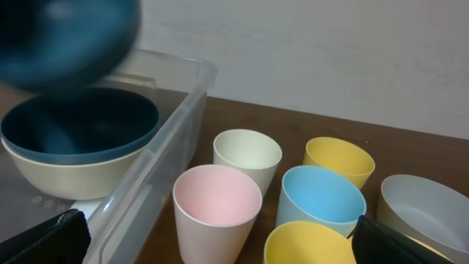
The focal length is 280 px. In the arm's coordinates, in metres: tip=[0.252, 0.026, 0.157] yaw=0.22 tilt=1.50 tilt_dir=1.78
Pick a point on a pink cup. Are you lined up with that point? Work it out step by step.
Pink cup: pixel (218, 206)
Spot straight below the gripper: below the image
Error right in the image ~ 0.010 m
Error up in the image ~ 0.148 m
Image right, in the arm's axes = (cos(yaw), sin(yaw)) = (cos(0.22), sin(0.22)) = (0.976, 0.218)
Image up, in the arm's axes = (-sin(yaw), cos(yaw)) = (-0.218, 0.976)
Move = error right * image right + error up * image up = 0.010 * (0.976, 0.218) + 0.148 * (-0.218, 0.976) = (-0.023, 0.147) m
Target = tip + move = (0.252, 0.026) + (-0.023, 0.147) = (0.229, 0.173) m
Length of the move = sqrt((-0.023)**2 + 0.147**2) = 0.149 m
Lined up (within 0.02 m)? 0.149 >= 0.02, so no
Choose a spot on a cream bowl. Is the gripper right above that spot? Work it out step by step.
Cream bowl: pixel (74, 183)
Spot straight below the gripper: below the image
Error right in the image ~ -0.135 m
Error up in the image ~ 0.149 m
Image right, in the arm's axes = (cos(yaw), sin(yaw)) = (cos(0.22), sin(0.22)) = (0.976, 0.218)
Image up, in the arm's axes = (-sin(yaw), cos(yaw)) = (-0.218, 0.976)
Move = error right * image right + error up * image up = -0.135 * (0.976, 0.218) + 0.149 * (-0.218, 0.976) = (-0.164, 0.116) m
Target = tip + move = (0.252, 0.026) + (-0.164, 0.116) = (0.088, 0.142) m
Length of the move = sqrt((-0.164)**2 + 0.116**2) = 0.201 m
Lined up (within 0.02 m)? 0.201 >= 0.02, so no
